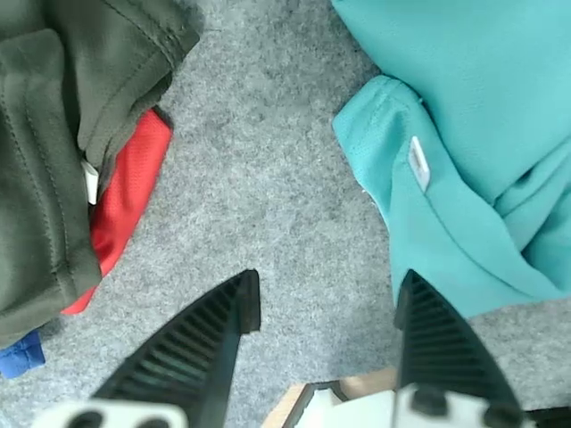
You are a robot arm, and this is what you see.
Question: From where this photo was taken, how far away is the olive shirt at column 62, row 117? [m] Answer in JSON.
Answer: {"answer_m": 0.123}

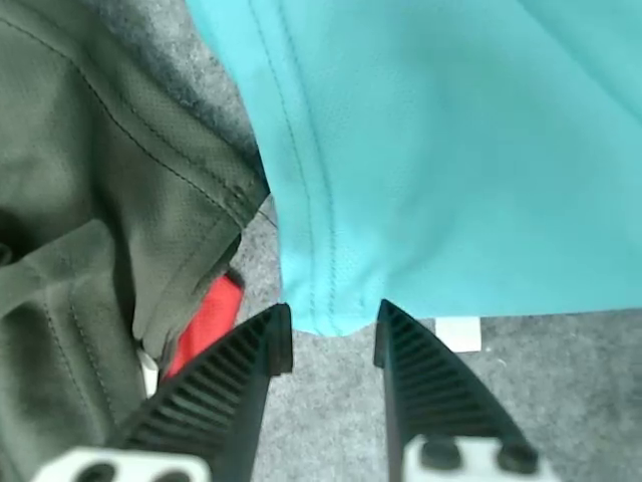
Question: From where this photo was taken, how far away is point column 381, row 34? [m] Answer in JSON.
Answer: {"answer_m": 0.129}

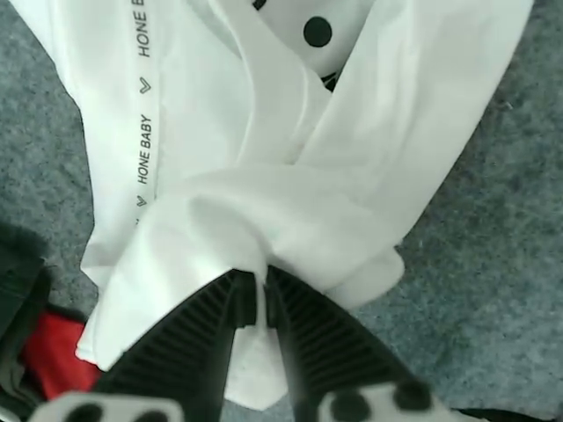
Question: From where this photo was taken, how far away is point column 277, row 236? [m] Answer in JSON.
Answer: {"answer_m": 0.135}

